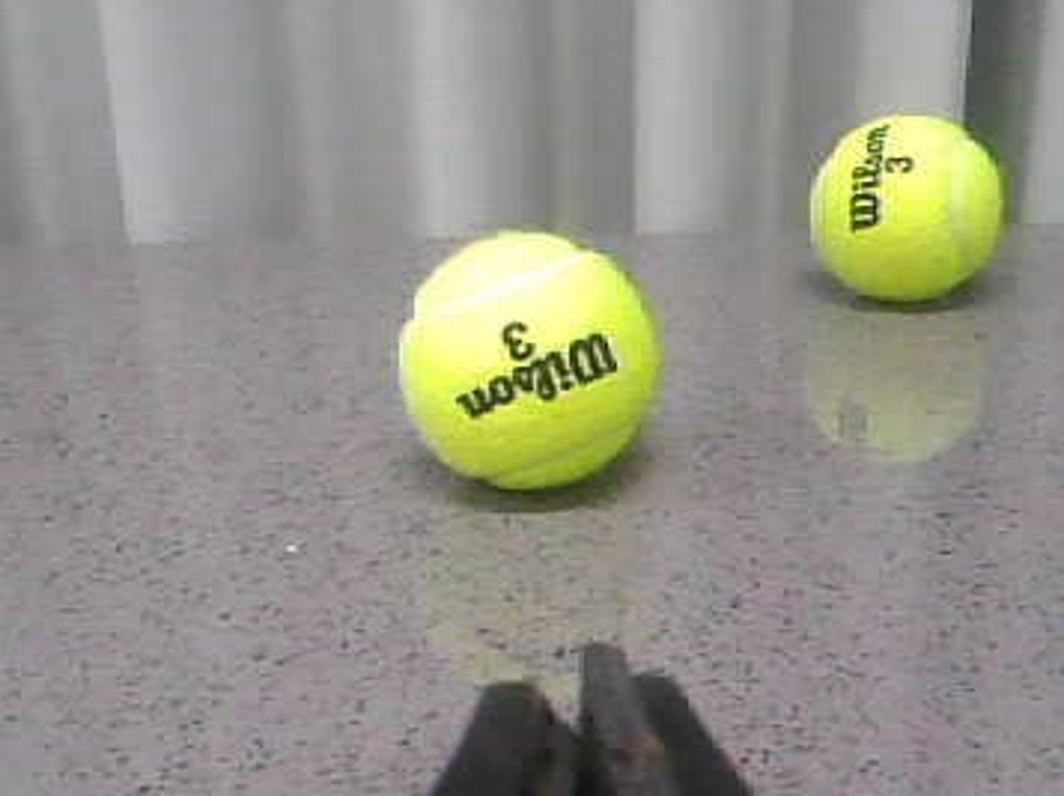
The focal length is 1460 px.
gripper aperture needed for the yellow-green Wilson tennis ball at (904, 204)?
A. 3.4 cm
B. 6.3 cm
B. 6.3 cm
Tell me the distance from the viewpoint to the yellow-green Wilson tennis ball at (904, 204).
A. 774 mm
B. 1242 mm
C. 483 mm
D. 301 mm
C. 483 mm
